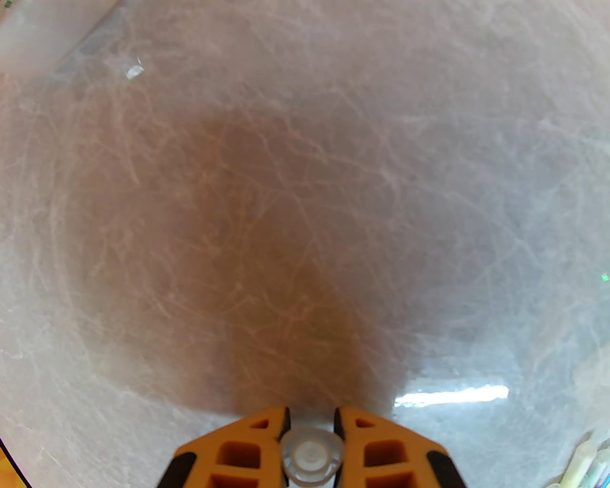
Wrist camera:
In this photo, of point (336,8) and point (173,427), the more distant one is point (173,427).
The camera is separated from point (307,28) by 7.4 centimetres.
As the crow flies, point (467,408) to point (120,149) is 14.4 centimetres.
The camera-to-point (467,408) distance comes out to 9.1 centimetres.
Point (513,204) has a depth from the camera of 7.8 centimetres.
